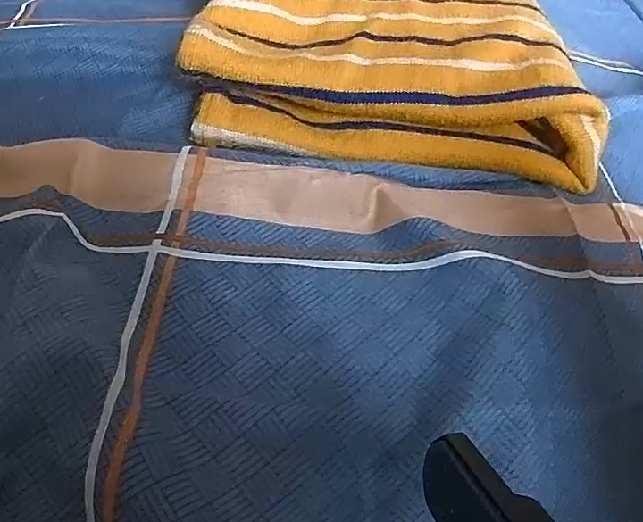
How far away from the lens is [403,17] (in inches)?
10.33

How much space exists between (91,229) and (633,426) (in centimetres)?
21.4

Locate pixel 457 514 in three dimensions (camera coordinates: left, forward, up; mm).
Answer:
(-29, 98, -49)

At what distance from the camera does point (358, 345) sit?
0.579 ft

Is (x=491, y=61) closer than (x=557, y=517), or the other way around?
(x=557, y=517)

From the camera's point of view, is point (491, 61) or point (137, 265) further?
point (491, 61)

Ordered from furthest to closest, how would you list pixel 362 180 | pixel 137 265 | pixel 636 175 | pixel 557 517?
pixel 636 175 → pixel 362 180 → pixel 137 265 → pixel 557 517

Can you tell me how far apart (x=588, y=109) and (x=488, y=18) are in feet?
0.25

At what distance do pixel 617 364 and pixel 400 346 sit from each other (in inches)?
3.48

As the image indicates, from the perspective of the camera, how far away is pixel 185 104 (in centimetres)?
25.4

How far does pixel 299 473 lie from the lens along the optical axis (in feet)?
0.47

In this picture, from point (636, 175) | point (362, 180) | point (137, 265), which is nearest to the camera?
point (137, 265)

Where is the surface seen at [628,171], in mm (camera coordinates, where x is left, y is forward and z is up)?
(-174, 269, 49)

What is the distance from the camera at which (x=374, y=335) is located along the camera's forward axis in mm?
180

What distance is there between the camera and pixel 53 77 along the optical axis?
265 millimetres

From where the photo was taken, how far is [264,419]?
0.504 ft

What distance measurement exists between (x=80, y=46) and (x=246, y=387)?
24.2 cm

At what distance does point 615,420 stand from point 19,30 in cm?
38.8

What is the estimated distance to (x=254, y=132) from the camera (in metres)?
0.23

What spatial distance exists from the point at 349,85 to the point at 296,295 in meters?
0.10

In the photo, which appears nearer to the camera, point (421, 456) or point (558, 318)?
point (421, 456)

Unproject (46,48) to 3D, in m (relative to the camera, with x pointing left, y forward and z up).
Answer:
(0.161, 0.286, 0.133)

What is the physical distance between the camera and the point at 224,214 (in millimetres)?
207
